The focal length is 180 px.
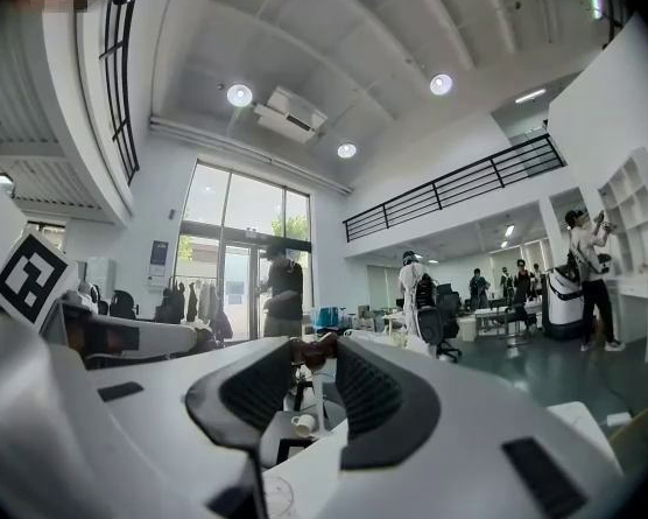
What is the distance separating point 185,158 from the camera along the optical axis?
299.8 centimetres

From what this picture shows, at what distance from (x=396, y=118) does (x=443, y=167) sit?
7.387 ft

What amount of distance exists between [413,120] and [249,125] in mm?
4572

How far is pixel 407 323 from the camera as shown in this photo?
6.835 feet

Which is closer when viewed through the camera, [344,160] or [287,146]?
[287,146]

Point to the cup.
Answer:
[303, 423]

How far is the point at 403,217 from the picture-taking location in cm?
426.7

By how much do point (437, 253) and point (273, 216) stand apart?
5.215 metres

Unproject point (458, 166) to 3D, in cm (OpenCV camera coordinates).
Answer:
(307.0, -207.1, 316.3)

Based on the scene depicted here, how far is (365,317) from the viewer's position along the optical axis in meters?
5.244

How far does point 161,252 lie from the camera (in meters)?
2.512

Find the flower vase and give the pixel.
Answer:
[314, 351]

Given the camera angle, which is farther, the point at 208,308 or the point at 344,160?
the point at 344,160

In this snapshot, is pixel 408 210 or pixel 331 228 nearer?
pixel 408 210

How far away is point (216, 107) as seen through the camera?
313.6cm

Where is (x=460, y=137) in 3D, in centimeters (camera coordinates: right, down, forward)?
(326.9, -283.4, 303.8)

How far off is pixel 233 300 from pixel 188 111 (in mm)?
4961

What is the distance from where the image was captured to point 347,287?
5.393 meters

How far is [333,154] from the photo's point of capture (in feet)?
18.141
